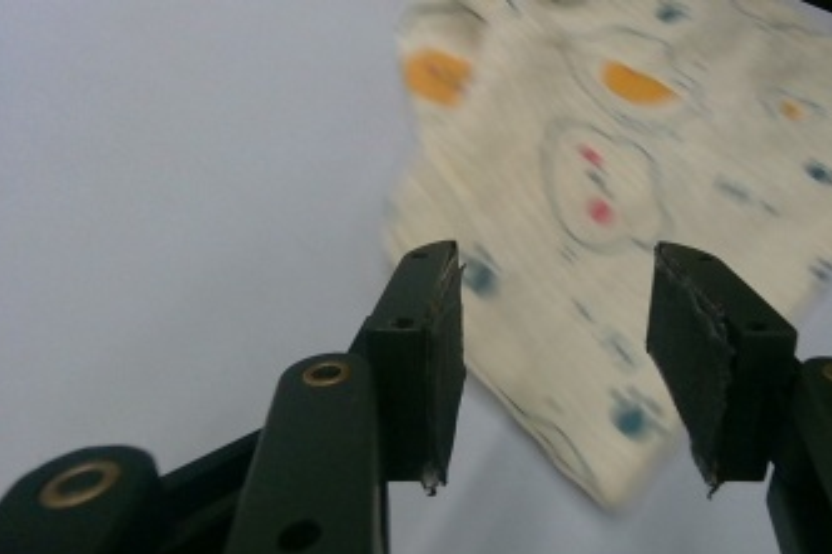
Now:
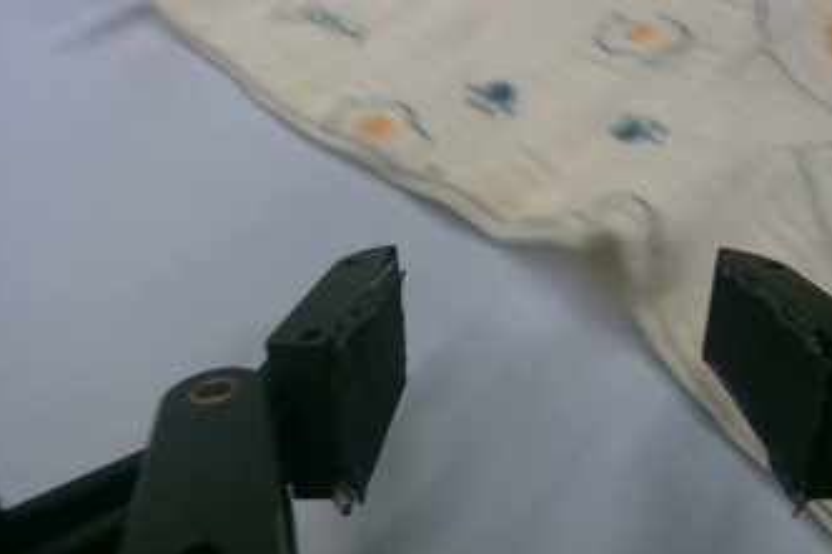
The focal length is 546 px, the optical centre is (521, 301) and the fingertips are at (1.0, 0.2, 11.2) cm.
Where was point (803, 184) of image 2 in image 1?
[540, 165]
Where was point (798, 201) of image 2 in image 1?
[535, 178]
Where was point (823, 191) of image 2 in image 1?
[555, 172]
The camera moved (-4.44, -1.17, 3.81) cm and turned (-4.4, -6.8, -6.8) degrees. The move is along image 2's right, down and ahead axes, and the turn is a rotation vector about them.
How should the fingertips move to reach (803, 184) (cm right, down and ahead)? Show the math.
Match in image 1: (540, 165)
Lens distortion: small
With the camera's turn undone = (540, 165) rotated by (4.4, 6.8, 6.8) degrees = (626, 125)
Shift in x = 626 - 803 = -177 px
Pixels from centre = 626 - 521 = 105 px
Depth = (focal length × move right - pixels from centre × move ahead) / shift = (546 × (-4.44) - 105 × 3.81) / (-177) = (-2424.24 - 400.05) / (-177) = -2824.29 / (-177) = 16.0 cm
Right of the camera = (x - centre x) × depth / focal length = (803 - 521) × 16.0 / 546 = 8.3 cm
Down from the camera = (y - centre y) × depth / focal length = (184 - 301) × 16.0 / 546 = -3.4 cm
From the fingertips = (right, down, depth) - fingertips = (8.3, -3.4, 16.0) - (1.0, 0.2, 11.2) = (7.3, -3.6, 4.8) cm
If I closed now, would that point be between the fingertips? no
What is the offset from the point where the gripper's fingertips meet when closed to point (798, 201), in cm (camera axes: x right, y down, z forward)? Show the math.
Match in image 1: (535, 178)
Lens distortion: small
With the camera's turn undone = (535, 178) rotated by (4.4, 6.8, 6.8) degrees = (619, 138)
Shift in x = 619 - 798 = -179 px
Pixels from centre = 619 - 521 = 98 px
Depth = (focal length × move right - pixels from centre × move ahead) / shift = (546 × (-4.44) - 98 × 3.81) / (-179) = (-2424.24 - 373.38) / (-179) = -2797.62 / (-179) = 15.6 cm
Right of the camera = (x - centre x) × depth / focal length = (798 - 521) × 15.6 / 546 = 7.9 cm
Down from the camera = (y - centre y) × depth / focal length = (201 - 301) × 15.6 / 546 = -2.9 cm
From the fingertips = (right, down, depth) - fingertips = (7.9, -2.9, 15.6) - (1.0, 0.2, 11.2) = (6.9, -3.1, 4.4) cm
If I closed now, would that point be between the fingertips? no
